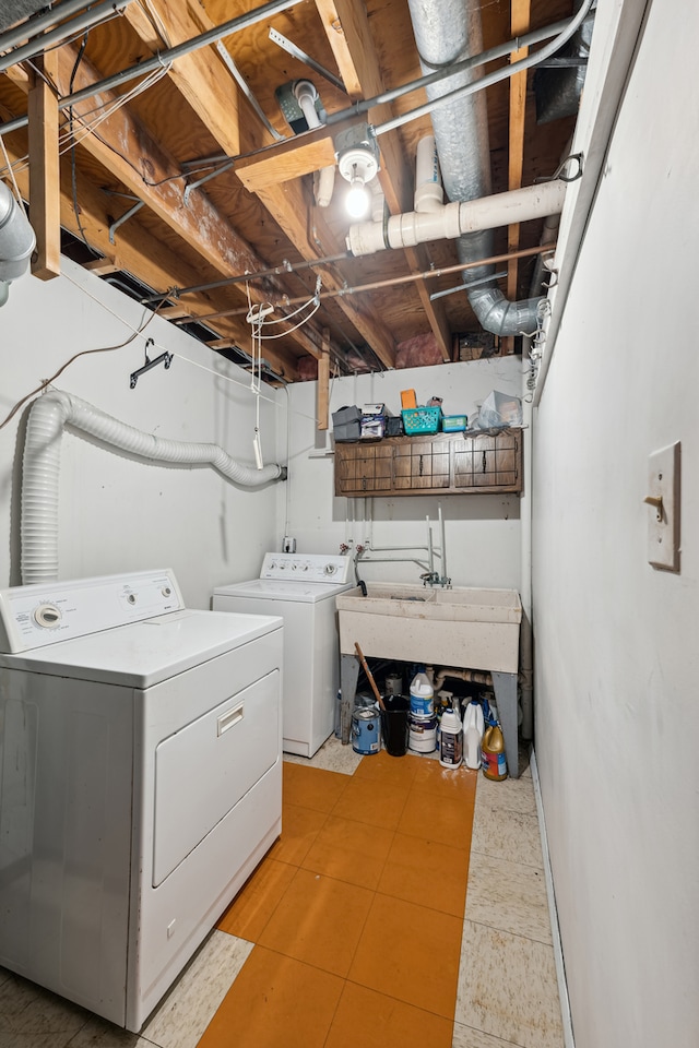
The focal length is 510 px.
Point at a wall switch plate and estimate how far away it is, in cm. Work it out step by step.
Position in the image: (663, 508)
Endpoints: (663, 568), (664, 448)
Apparent size = sqrt((664 - 663)**2 + (568 - 448)**2) = 120 px
True size ~ 11.4 cm
Depth = focal length * true size / apparent size = 510 * 11.4 / 120 = 48.5 cm
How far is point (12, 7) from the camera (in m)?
0.694
